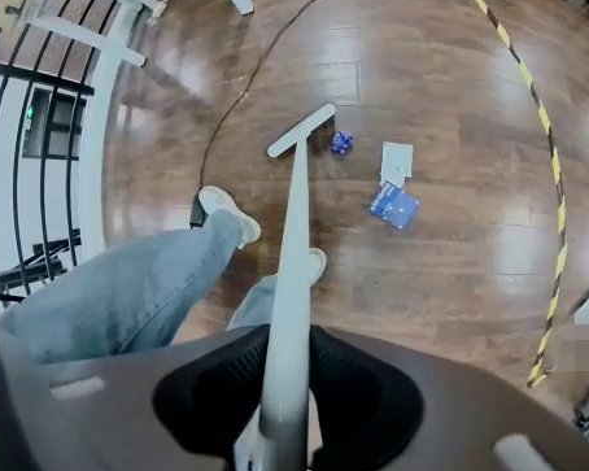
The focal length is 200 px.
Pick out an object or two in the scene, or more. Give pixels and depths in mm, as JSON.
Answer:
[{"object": "handle", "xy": [287, 292], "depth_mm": 113}]

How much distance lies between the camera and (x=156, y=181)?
80.0cm

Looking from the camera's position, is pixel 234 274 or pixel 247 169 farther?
pixel 234 274

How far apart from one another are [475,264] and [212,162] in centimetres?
98.5

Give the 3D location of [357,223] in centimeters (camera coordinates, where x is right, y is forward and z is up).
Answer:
(19.2, 57.9, 3.5)

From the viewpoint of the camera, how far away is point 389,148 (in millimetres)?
517

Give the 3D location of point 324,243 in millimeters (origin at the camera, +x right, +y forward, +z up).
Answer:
(97, 617, -25)

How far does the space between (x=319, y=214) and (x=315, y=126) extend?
270mm

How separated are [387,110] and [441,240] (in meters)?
0.427

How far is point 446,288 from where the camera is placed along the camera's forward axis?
20.61 inches

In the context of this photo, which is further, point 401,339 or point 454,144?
point 401,339

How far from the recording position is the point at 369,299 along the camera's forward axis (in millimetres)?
601

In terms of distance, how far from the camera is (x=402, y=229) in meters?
0.542

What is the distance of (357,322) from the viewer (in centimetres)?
62.4

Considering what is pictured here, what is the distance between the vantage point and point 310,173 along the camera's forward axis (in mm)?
596

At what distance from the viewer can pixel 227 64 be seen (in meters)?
0.615

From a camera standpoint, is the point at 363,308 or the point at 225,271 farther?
the point at 225,271

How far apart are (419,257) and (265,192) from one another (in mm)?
539
